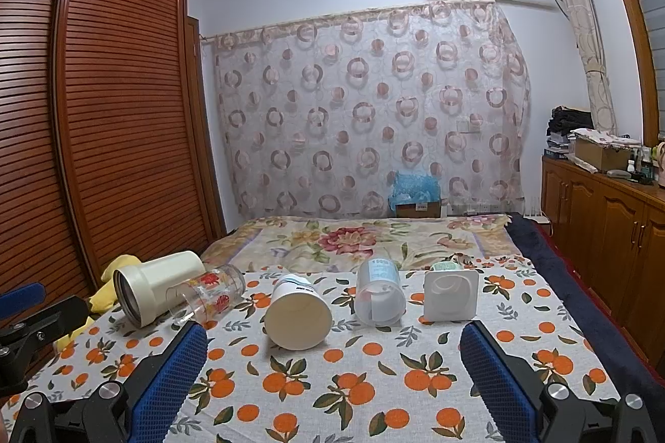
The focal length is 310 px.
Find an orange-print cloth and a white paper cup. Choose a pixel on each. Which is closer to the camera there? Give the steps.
Orange-print cloth: at (361, 441), depth ≈ 20.8 cm
White paper cup: at (297, 318), depth ≈ 31.8 cm
Compare the depths: 20.8 < 31.8
Closer to the camera: orange-print cloth
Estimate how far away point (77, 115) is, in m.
0.693
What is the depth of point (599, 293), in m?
1.164
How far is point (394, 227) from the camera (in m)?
1.473
